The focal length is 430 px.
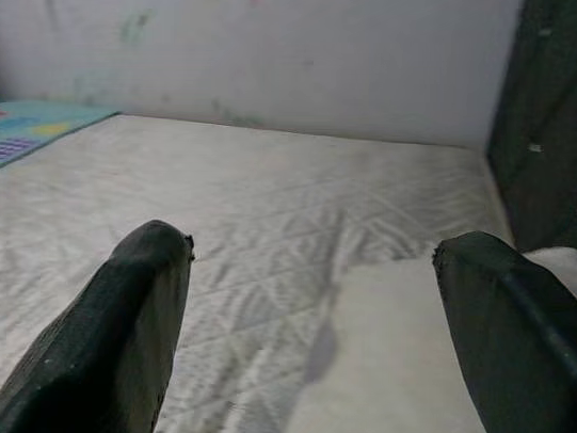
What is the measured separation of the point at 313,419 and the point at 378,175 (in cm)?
77.6

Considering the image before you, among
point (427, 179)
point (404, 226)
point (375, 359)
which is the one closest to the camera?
point (375, 359)

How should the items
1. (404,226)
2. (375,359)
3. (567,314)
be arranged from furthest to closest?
(404,226)
(375,359)
(567,314)

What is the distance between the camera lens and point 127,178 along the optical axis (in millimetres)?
1059

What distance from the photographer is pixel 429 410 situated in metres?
0.327

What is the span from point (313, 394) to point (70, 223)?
0.679 metres

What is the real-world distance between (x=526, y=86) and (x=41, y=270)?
3.201 feet

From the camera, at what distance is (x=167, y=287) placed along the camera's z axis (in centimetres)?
8.1

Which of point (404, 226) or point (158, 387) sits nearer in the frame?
point (158, 387)

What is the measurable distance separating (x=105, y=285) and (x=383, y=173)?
1.049 m

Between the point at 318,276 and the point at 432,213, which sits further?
the point at 432,213

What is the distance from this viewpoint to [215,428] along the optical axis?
490 millimetres

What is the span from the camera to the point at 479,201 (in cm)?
95.5

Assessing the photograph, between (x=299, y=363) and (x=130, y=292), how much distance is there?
54.3cm

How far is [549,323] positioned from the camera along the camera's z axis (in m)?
0.066

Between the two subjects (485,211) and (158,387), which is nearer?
(158,387)

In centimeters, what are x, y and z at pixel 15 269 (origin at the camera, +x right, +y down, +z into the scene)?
(-47.3, 9.2, 74.3)

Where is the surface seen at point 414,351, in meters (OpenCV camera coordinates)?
(0.110, 0.119, 0.383)

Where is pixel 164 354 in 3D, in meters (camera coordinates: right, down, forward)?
(-0.024, 0.027, 0.084)

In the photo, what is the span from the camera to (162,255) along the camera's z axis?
8.1 cm

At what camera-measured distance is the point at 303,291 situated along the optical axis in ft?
2.294

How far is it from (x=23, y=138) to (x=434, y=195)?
1.173 meters

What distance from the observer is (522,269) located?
3.01 inches
